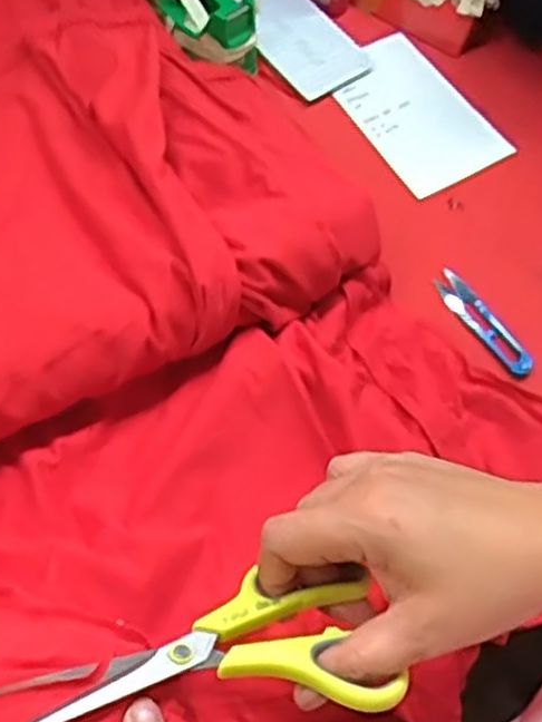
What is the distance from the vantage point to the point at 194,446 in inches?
22.01

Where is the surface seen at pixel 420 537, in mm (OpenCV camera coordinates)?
(64, 76, 356)

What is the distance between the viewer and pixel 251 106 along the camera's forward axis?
2.170 feet

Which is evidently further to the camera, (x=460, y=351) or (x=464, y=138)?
(x=464, y=138)

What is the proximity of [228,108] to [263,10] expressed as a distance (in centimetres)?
17.7

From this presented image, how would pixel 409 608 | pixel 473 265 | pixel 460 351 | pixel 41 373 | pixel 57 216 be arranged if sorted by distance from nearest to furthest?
1. pixel 409 608
2. pixel 41 373
3. pixel 57 216
4. pixel 460 351
5. pixel 473 265

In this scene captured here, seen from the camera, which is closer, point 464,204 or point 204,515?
point 204,515

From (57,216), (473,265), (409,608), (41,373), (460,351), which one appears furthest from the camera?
(473,265)

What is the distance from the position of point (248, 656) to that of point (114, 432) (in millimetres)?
243

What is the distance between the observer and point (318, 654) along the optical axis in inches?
14.31

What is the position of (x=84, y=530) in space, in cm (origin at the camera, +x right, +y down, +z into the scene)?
(-12.0, 10.9, 51.8)

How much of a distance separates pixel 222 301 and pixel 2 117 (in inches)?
8.59

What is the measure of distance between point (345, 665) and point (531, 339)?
382 millimetres

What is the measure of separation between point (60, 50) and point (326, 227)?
23.9 centimetres

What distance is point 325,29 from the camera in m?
0.77

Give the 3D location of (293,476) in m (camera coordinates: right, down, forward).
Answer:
(0.015, 0.078, 0.555)

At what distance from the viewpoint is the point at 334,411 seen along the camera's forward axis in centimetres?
55.3

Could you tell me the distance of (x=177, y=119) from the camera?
590 millimetres

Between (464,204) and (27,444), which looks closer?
(27,444)

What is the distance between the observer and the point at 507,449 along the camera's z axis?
1.993 ft

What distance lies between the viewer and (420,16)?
0.77 metres

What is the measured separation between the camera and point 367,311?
0.64m

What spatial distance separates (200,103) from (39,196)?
0.14m
